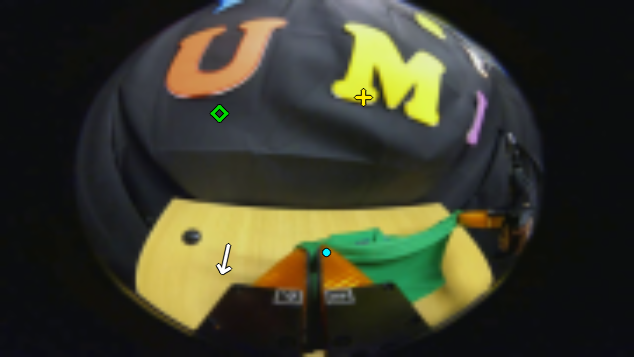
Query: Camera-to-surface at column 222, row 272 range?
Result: About 21.7 centimetres
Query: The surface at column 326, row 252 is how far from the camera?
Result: About 12.3 centimetres
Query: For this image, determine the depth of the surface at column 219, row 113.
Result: About 27.3 centimetres
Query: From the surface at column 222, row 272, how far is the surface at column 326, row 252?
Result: About 25.1 centimetres
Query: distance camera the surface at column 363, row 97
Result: About 29.9 centimetres
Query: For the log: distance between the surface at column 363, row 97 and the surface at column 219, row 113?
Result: About 32.4 centimetres
